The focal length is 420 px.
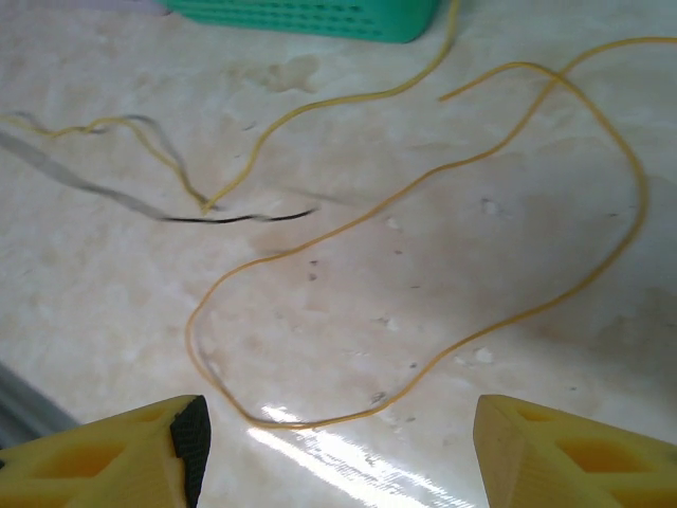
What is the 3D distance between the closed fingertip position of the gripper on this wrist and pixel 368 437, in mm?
131

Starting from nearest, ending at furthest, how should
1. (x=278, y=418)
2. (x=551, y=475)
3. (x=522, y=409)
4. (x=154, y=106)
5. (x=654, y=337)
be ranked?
(x=551, y=475) → (x=522, y=409) → (x=654, y=337) → (x=278, y=418) → (x=154, y=106)

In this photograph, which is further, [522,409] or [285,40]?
[285,40]

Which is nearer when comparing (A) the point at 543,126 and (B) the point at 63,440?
(B) the point at 63,440

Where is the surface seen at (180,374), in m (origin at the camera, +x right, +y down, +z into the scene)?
(-0.102, 0.075, 0.268)

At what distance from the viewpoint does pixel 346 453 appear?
0.703 feet

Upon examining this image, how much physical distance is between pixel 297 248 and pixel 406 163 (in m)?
0.080

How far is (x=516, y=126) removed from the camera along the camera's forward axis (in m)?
0.210

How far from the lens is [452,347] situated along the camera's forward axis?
0.203 meters

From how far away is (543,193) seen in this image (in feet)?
0.653

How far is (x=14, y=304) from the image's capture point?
1.165 ft

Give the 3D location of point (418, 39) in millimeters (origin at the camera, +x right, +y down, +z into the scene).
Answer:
(47, -128, 242)

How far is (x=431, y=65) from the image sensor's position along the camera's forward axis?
0.772 feet

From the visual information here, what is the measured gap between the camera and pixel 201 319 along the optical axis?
10.60 inches

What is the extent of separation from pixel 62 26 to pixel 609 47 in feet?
1.544

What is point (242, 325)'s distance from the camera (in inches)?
10.05

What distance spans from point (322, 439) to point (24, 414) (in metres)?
0.260

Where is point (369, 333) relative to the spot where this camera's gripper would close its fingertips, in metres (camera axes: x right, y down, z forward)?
(0.016, 0.005, 0.128)

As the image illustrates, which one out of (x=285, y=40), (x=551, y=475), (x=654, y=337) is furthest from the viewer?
(x=285, y=40)

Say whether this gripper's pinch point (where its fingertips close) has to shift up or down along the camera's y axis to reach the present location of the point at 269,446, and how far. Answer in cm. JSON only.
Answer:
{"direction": "down", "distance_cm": 7.0}

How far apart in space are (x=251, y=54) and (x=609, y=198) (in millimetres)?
245

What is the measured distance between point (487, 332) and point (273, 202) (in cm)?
14.8

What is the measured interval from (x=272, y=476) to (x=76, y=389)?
0.577 feet

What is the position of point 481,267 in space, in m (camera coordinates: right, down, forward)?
(0.070, 0.004, 0.204)

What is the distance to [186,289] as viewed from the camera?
279 millimetres

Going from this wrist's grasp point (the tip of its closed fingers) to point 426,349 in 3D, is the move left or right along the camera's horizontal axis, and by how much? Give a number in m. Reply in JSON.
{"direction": "right", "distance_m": 0.043}
